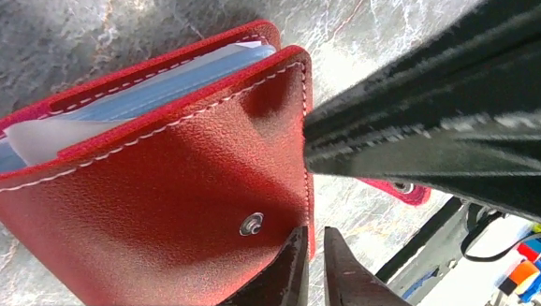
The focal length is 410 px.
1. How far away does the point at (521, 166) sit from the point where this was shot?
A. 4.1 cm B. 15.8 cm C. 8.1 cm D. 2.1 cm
C
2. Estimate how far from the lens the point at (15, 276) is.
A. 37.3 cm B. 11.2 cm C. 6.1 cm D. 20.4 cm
B
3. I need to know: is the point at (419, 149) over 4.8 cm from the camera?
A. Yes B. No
A
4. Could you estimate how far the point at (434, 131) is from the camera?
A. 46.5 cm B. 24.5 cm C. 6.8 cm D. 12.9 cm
C
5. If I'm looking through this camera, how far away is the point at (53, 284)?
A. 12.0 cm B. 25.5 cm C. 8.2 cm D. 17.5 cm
A
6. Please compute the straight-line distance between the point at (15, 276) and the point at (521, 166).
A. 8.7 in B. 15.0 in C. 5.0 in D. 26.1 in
C
